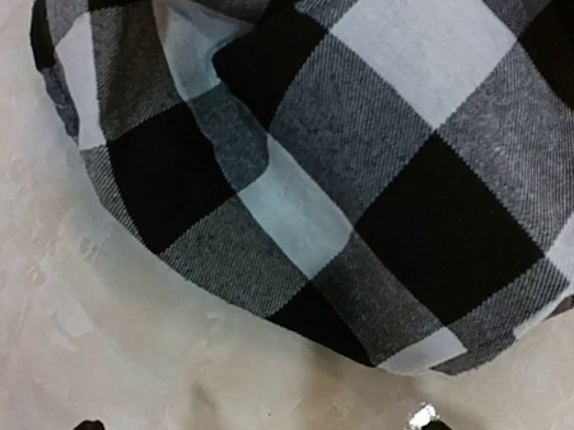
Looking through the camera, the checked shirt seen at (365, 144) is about 4.4 inches away.
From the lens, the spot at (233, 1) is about 4.9 inches away.
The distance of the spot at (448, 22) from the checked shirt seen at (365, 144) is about 1.6 inches.
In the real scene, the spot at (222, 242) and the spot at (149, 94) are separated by 2.2 inches, point to point.
